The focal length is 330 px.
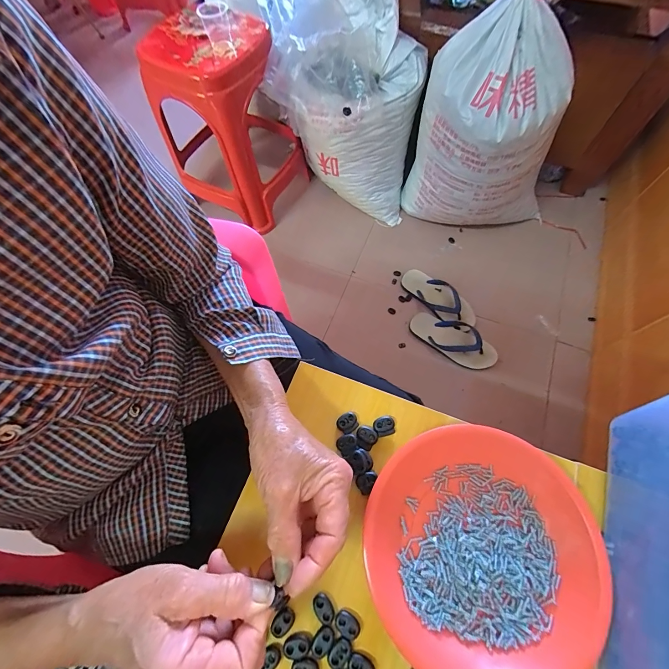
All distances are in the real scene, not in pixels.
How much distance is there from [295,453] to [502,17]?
2.931 ft

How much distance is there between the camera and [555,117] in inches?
26.95

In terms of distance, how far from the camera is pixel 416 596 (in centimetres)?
27.9

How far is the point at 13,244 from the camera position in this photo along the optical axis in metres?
0.174

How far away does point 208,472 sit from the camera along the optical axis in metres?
0.435

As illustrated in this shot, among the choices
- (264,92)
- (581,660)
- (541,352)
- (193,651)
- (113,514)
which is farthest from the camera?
(264,92)

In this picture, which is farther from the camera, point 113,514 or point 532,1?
point 532,1

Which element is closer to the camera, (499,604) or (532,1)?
(499,604)

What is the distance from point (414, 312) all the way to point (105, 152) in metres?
0.809

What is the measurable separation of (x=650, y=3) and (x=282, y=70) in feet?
2.492

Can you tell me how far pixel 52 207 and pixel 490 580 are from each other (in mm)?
413

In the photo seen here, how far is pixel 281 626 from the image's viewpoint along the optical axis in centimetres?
27.7

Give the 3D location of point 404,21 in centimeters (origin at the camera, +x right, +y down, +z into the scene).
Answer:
(17.7, -79.3, 84.0)

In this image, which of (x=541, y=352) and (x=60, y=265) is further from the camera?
(x=541, y=352)

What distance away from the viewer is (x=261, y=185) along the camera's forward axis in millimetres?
935

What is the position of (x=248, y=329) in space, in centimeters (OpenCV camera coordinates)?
(-8.8, -0.5, 34.1)

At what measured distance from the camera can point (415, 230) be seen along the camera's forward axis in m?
1.050

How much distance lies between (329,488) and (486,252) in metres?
0.964

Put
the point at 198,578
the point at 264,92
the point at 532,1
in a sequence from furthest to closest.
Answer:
the point at 264,92 > the point at 532,1 > the point at 198,578

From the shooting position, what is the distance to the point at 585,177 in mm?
995

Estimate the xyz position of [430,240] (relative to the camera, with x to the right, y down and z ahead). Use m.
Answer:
(0.296, -0.291, 1.025)

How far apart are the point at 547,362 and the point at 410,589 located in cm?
77.1

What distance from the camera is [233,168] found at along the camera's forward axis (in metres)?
0.871
